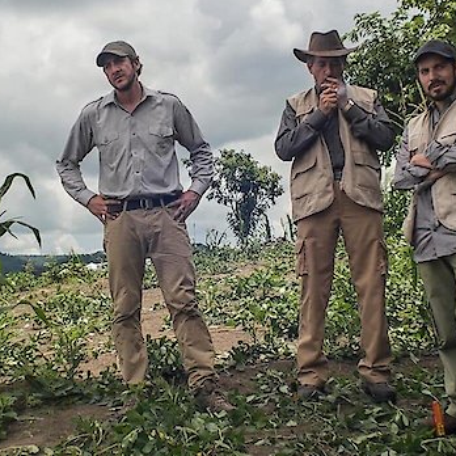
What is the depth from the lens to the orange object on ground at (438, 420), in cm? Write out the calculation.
Edge pixels: (436, 400), (440, 436)
True size parallel to the image plane ≈ 15.6 cm
Size in pixels = √((440 − 436)² + (436 − 400)²) = 36 px
Focal length ≈ 770 px
Distance from the camera = focal length × true size ÷ size in pixels = 770 × 15.6 ÷ 36 = 333.7 cm
